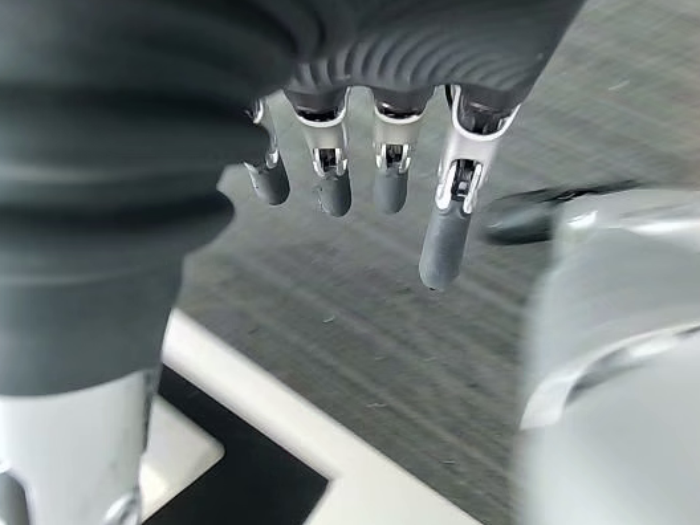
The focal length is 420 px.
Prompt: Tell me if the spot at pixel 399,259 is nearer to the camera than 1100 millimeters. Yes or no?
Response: Yes

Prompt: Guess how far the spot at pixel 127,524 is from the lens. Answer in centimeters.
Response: That's 9.0 centimeters.

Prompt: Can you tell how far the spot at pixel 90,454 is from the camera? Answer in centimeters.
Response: The spot at pixel 90,454 sits about 6.1 centimeters away.

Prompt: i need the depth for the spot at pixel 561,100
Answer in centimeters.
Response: 55.6 centimeters.

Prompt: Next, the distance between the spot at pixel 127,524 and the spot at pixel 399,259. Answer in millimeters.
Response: Close to 589 millimeters.

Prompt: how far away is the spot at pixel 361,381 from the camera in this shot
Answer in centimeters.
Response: The camera is 71.7 centimeters from the spot at pixel 361,381.

